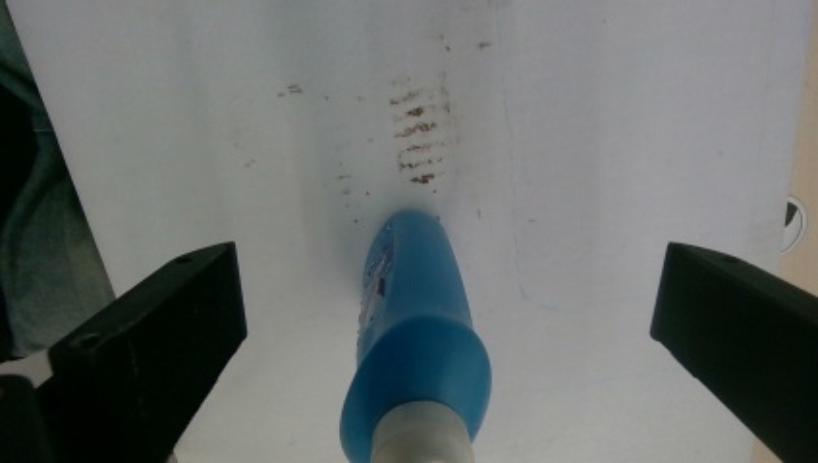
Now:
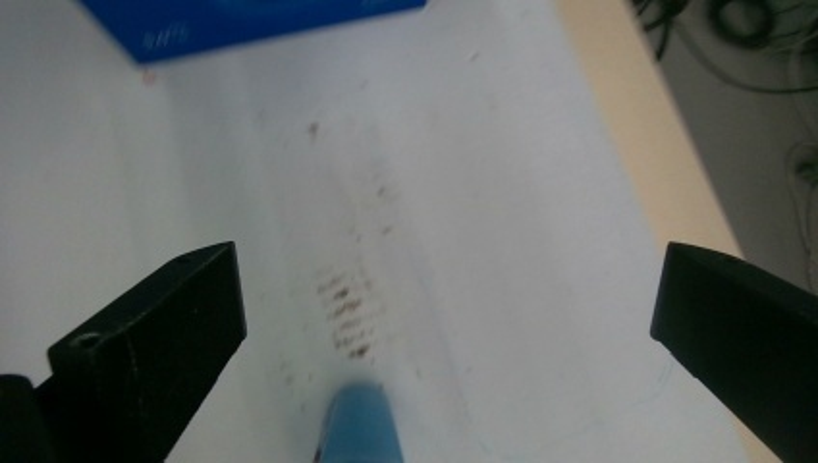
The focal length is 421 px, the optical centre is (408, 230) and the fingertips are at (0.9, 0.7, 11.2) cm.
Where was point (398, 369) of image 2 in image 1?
[459, 203]
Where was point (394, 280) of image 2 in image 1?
[477, 108]
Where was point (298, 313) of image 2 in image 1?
[364, 124]
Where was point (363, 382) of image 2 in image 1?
[421, 209]
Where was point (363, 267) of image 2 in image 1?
[445, 86]
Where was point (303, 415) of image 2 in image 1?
[356, 229]
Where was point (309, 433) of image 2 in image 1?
[359, 247]
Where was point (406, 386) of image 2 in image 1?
[463, 221]
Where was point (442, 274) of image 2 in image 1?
[533, 113]
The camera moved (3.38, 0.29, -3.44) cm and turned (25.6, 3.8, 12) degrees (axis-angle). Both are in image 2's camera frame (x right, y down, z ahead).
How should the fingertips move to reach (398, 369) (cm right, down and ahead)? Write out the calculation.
Match in image 1: (459, 203)
Lens distortion: small
Without the rotation = (459, 203) rotated by (-25.6, -3.8, -12) degrees = (447, 390)
Parallax in x = 447 - 398 = 49 px
Pixels from centre = 447 - 408 = 39 px
Depth = (focal length * move right - pixels from centre * move ahead) / parallax = (421 * 3.38 - 39 * (-3.44)) / 49 = (1422.98 - (-134.16)) / 49 = 1557.14 / 49 = 31.8 cm
Right of the camera = (x - centre x) * depth / focal length = (398 - 408) * 31.8 / 421 = -0.8 cm
Down from the camera = (y - centre y) * depth / focal length = (369 - 230) * 31.8 / 421 = 10.5 cm
Offset = (right, down, depth) - fingertips = (-0.8, 10.5, 31.8) - (0.9, 0.7, 11.2) = (-1.7, 9.8, 20.6) cm
Between the fingers? no
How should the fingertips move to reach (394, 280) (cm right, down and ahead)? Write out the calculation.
Match in image 1: (477, 108)
Lens distortion: small
Without the rotation = (477, 108) rotated by (-25.6, -3.8, -12) degrees = (440, 291)
Parallax in x = 440 - 394 = 46 px
Pixels from centre = 440 - 408 = 32 px
Depth = (focal length * move right - pixels from centre * move ahead) / parallax = (421 * 3.38 - 32 * (-3.44)) / 46 = (1422.98 - (-110.08)) / 46 = 1533.06 / 46 = 33.3 cm
Right of the camera = (x - centre x) * depth / focal length = (394 - 408) * 33.3 / 421 = -1.1 cm
Down from the camera = (y - centre y) * depth / focal length = (280 - 230) * 33.3 / 421 = 4.0 cm
Offset = (right, down, depth) - fingertips = (-1.1, 4.0, 33.3) - (0.9, 0.7, 11.2) = (-2.0, 3.3, 22.1) cm
Between the fingers? no
